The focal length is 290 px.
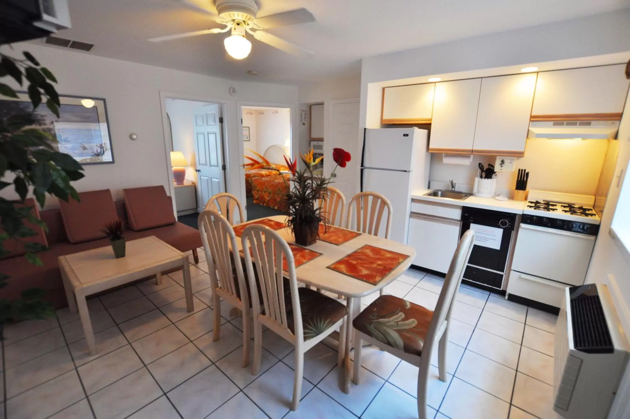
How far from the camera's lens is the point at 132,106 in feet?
10.9

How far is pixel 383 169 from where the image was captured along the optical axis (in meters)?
3.12

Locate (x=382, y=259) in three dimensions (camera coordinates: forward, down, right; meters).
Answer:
(1.78, 0.31, 0.41)

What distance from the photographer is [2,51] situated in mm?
2303

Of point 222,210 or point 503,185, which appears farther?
point 503,185

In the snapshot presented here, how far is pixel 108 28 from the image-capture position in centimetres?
227

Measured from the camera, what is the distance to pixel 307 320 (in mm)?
1604

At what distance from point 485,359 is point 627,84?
2.24 meters

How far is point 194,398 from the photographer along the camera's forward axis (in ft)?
5.40

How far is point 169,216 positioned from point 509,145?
11.9 ft

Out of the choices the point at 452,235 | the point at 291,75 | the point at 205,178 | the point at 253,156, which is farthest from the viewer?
the point at 253,156

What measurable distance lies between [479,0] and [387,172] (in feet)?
5.23

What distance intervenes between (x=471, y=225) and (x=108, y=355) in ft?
10.1

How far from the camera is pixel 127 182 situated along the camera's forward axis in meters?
3.41

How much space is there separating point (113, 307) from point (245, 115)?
7.19 meters

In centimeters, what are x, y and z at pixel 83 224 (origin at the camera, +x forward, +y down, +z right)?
(283, 15, -227)

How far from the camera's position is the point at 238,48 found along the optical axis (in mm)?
1862

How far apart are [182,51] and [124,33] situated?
53cm

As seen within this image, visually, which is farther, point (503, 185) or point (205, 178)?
point (205, 178)

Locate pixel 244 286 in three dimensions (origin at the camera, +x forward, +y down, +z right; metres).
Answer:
(1.73, 0.46, -0.42)

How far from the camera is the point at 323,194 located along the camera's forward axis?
1848mm

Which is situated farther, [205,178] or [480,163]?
[205,178]

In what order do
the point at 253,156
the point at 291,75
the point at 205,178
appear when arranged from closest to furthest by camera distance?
1. the point at 291,75
2. the point at 205,178
3. the point at 253,156
